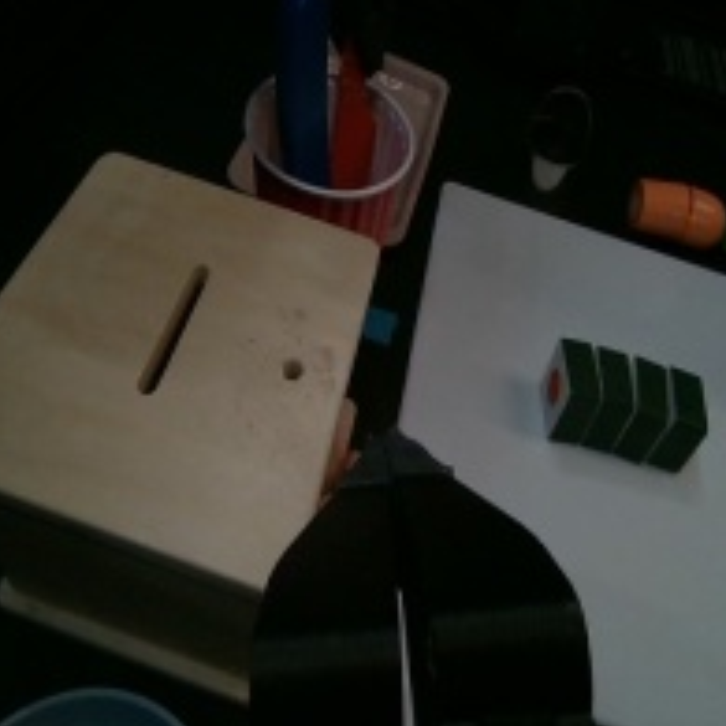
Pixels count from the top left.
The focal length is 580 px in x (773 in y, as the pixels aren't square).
### Of the two, the spot at pixel (631,712) and the spot at pixel (407,370), which is closest to the camera?
the spot at pixel (631,712)

### Would the spot at pixel (102,638) be farther from the viewpoint than the spot at pixel (113,132)? Answer yes or no.
no

### how much farther is the spot at pixel (459,154) compared to the spot at pixel (240,344)
29.2 cm

### What's the camera depth reading for the spot at pixel (124,273)?
24.5 cm

### How far is the spot at pixel (102,638) away from the spot at pixel (240,344)?
13.4 cm

### How distant is the spot at pixel (113,132) from the spot at pixel (124,273)?
28.4 cm

